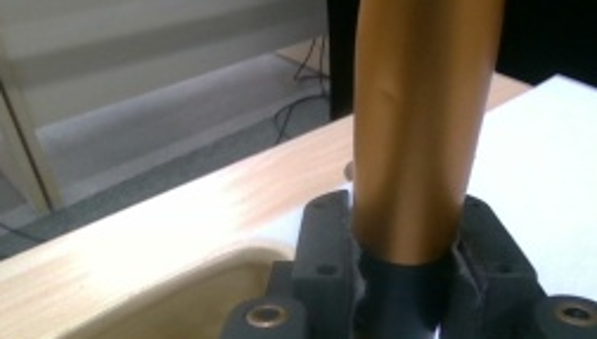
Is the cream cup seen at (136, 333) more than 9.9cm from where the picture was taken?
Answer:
Yes
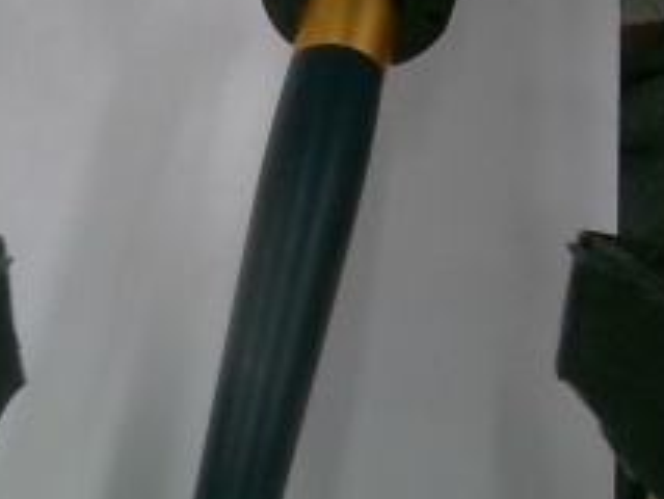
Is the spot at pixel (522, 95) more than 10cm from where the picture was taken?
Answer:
Yes
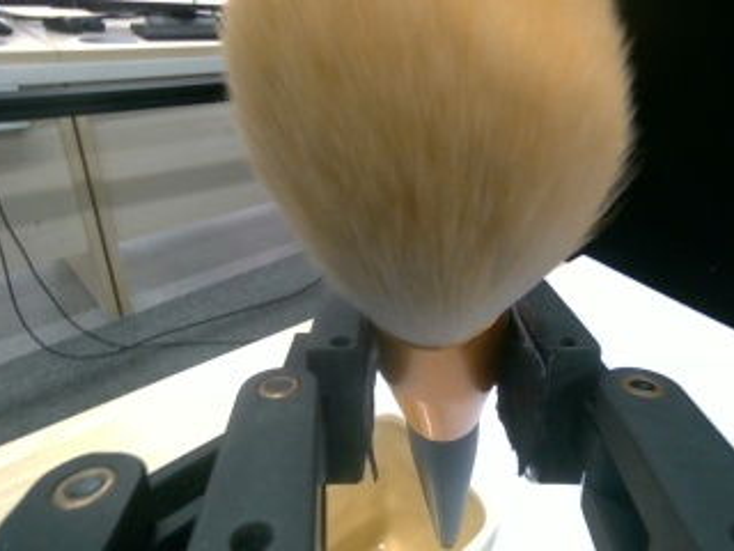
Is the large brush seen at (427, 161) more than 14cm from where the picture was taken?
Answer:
No
